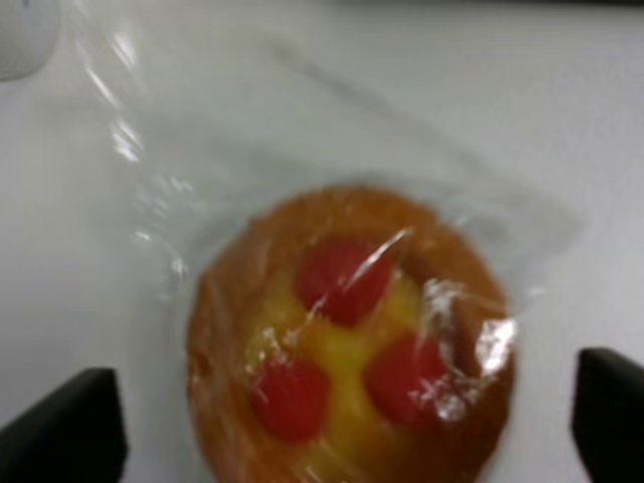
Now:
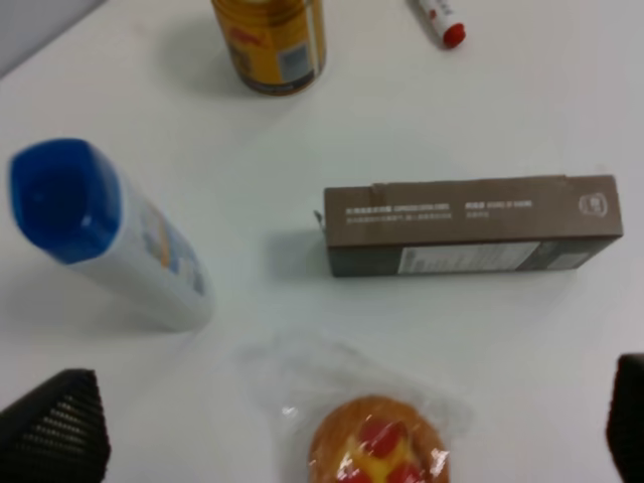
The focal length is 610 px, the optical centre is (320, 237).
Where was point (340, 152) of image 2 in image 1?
out of view
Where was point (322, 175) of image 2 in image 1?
out of view
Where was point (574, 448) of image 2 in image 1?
out of view
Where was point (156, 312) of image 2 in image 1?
out of view
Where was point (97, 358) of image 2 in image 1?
out of view
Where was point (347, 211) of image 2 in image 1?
out of view
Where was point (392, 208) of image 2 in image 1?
out of view
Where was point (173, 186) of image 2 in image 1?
out of view
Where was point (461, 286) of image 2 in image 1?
out of view
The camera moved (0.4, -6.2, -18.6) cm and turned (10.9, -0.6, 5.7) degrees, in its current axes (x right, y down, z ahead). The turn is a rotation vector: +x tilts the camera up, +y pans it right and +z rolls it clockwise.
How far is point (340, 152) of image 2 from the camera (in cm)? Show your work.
Same point in image 1: out of view, so can't triangulate
Depth by eye ≈ 38.3 cm
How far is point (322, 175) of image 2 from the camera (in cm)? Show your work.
Same point in image 1: out of view, so can't triangulate
Depth by eye ≈ 37.7 cm
